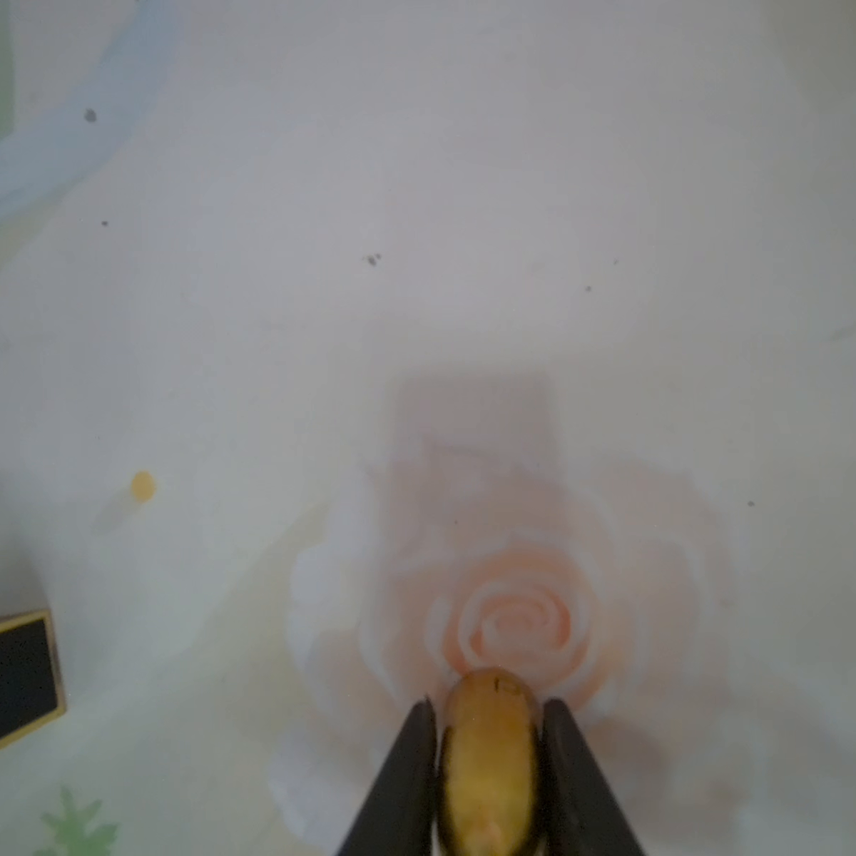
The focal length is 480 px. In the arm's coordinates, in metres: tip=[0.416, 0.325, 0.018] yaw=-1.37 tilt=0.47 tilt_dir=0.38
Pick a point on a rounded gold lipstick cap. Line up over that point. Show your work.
Rounded gold lipstick cap: at (490, 749)
Going straight down, the gripper lands at: (490, 721)
Offset right in the picture ~ 0.002 m
Offset up in the picture ~ 0.006 m (as if seen from straight overhead; perspective puts the point's pixel below the landing spot)
Picture right, in the arm's axes = (cos(yaw), sin(yaw)) = (cos(-1.37), sin(-1.37)) = (0.199, -0.980)
Picture up, in the arm's axes = (-sin(yaw), cos(yaw)) = (0.980, 0.199)
Move = offset right * picture right + offset up * picture up = 0.002 * (0.199, -0.980) + 0.006 * (0.980, 0.199) = (0.006, -0.001) m
Target = tip + move = (0.416, 0.325) + (0.006, -0.001) = (0.422, 0.324) m
Length of the move = sqrt(0.006**2 + (-0.001)**2) = 0.006 m
Lined up before the move (within 0.02 m)? 0.006 < 0.02, so yes
